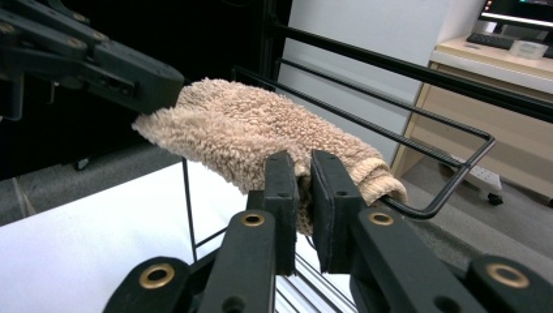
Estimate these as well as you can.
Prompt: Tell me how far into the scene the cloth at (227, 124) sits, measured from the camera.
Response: 4.7in

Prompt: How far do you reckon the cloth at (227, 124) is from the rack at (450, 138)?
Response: 53.1in

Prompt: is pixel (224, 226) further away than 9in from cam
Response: Yes

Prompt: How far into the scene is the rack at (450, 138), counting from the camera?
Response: 48.0in

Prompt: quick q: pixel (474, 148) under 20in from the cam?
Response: No

